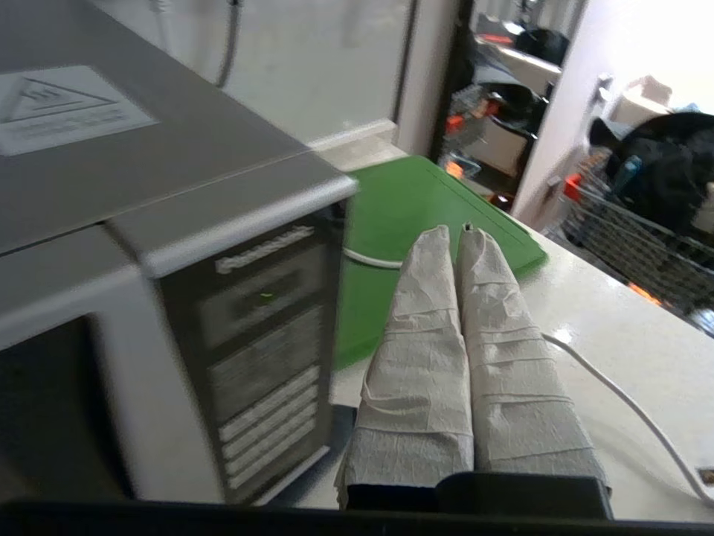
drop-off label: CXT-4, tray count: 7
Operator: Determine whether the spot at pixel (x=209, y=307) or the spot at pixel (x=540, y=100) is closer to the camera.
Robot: The nearer one is the spot at pixel (x=209, y=307).
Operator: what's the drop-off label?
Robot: The drop-off label is CXT-4.
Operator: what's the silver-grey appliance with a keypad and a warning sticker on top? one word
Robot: Microwave
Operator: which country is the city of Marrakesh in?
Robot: Morocco
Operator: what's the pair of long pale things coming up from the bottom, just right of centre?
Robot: tape-wrapped gripper fingers
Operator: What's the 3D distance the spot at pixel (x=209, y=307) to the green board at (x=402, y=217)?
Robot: 486mm
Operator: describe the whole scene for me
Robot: A silver Panasonic microwave sits on a light countertop, with a flat green board beside it and a white cable running across the surface. Two gripper fingers wrapped in pale tape reach in from the bottom. In the background on the right there's a wire basket or cart holding dark items.
